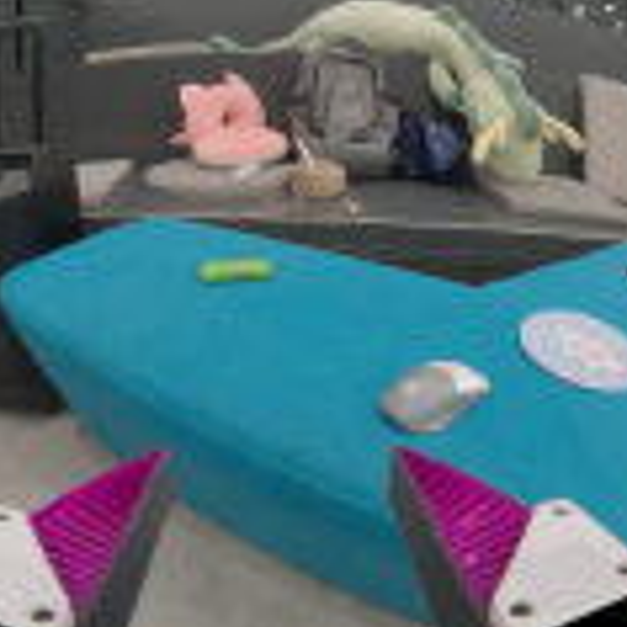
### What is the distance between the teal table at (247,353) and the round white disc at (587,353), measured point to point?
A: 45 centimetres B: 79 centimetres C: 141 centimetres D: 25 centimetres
A: 45 centimetres

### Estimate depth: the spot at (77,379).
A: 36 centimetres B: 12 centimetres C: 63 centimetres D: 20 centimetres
C: 63 centimetres

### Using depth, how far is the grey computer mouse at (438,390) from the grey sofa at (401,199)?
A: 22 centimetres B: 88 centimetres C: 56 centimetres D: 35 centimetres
B: 88 centimetres

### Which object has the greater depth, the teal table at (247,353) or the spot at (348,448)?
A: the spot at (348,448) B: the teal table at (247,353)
B: the teal table at (247,353)

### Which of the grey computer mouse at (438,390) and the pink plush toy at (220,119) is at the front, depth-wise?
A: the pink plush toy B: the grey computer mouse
B: the grey computer mouse

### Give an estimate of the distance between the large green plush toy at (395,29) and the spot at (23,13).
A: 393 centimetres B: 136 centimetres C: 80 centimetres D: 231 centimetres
B: 136 centimetres

